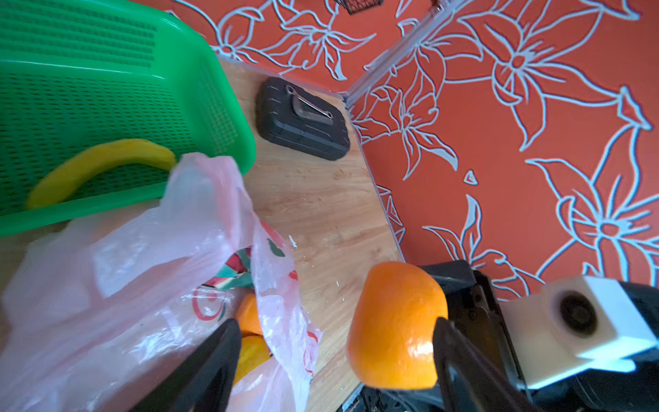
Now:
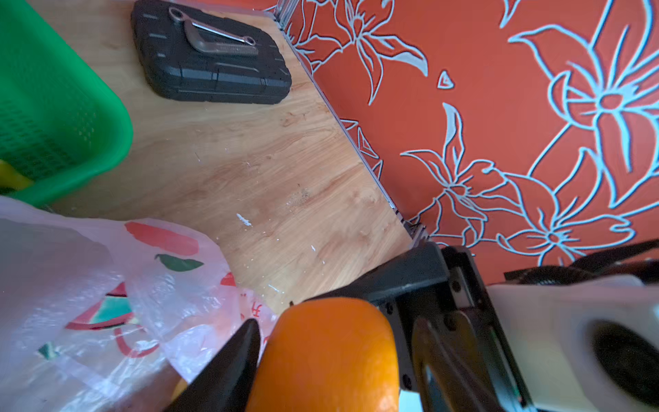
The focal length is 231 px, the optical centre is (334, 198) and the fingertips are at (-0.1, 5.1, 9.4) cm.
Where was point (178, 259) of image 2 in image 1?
[274, 246]
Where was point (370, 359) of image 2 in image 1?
[422, 293]
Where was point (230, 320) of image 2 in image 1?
[292, 303]
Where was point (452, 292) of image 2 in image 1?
[474, 302]
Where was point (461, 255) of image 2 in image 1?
[483, 277]
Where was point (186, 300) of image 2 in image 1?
[273, 275]
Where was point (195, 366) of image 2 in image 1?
[270, 323]
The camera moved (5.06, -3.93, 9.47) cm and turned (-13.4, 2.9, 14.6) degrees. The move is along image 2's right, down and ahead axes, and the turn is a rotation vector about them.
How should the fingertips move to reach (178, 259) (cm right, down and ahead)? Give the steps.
In image 1: (274, 246)
Lens distortion: small
With the camera's turn undone = (274, 246) rotated by (13.4, -2.9, -14.6) degrees = (270, 207)
Shift in x = 270 − 178 = 92 px
Pixels from centre = 270 − 334 = -64 px
Depth = (focal length × move right − pixels from centre × move ahead) / shift = (231 × 5.06 − (-64) × 9.47) / 92 = (1168.86 − (-606.08)) / 92 = 1774.94 / 92 = 19.3 cm
Right of the camera ≈ -13.1 cm
Down from the camera ≈ 4.8 cm
Offset = (right, down, depth) − fingertips = (-13.1, 4.8, 19.3) − (-0.1, 5.1, 9.4) = (-13.0, -0.3, 9.9) cm
Would closing now pinch that exact spot? no
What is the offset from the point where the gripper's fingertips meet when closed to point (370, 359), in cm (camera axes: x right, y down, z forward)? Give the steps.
In image 1: (422, 293)
Lens distortion: small
With the camera's turn undone = (422, 293) rotated by (13.4, -2.9, -14.6) degrees = (418, 212)
Shift in y = 212 − 359 = -147 px
Pixels from centre = 212 − 198 = 14 px
Depth = (focal length × move down − pixels from centre × move ahead) / shift = (231 × (-3.93) − 14 × 9.47) / (-147) = (-907.83 − 132.58) / (-147) = -1040.41 / (-147) = 7.1 cm
Right of the camera ≈ 1.1 cm
Down from the camera ≈ 4.6 cm
Offset = (right, down, depth) − fingertips = (1.1, 4.6, 7.1) − (-0.1, 5.1, 9.4) = (1.2, -0.5, -2.3) cm
Would closing now pinch that exact spot? maybe
